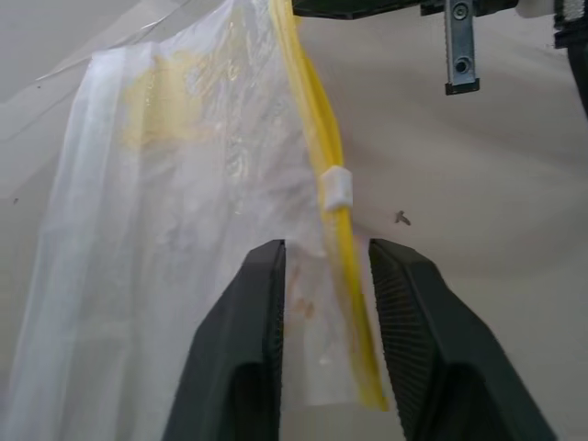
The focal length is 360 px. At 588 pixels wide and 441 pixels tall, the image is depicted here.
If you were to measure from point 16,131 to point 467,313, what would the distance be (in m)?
0.253

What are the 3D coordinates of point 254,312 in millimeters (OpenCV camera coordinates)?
(-7, 16, 65)

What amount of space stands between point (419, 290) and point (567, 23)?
0.467 feet

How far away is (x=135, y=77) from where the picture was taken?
0.192 m

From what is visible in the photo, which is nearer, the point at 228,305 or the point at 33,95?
the point at 228,305

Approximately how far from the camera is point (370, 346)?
87mm

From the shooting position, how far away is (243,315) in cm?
6.5

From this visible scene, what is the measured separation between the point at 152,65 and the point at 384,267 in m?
0.176

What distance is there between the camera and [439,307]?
0.066m

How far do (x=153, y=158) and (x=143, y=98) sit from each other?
43 millimetres

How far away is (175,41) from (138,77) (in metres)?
0.038

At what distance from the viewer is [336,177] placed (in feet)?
0.294

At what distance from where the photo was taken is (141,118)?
17.4cm

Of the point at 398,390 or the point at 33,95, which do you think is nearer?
the point at 398,390

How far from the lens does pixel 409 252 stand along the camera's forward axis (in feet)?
0.274

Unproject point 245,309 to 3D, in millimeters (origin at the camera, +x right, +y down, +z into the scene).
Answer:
(-8, 15, 66)

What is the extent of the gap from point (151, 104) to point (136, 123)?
13 millimetres

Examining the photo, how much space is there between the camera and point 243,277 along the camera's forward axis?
2.89 inches

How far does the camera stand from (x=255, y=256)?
8.1 cm

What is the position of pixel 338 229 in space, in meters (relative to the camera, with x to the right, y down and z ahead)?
(0.011, 0.001, 0.089)
